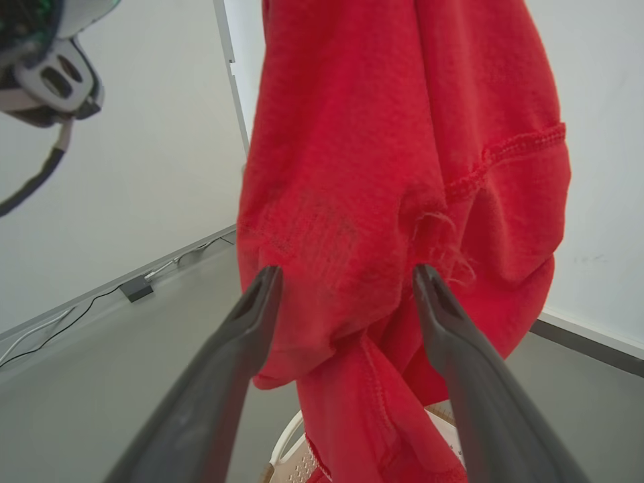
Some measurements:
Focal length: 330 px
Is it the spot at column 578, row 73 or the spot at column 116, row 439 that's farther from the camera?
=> spot at column 116, row 439
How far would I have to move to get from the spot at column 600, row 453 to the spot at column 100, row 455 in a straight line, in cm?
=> 83.4
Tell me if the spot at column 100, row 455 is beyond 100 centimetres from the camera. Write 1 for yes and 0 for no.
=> 0
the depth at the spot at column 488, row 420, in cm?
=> 5.6
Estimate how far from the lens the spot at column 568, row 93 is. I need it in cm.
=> 45.1
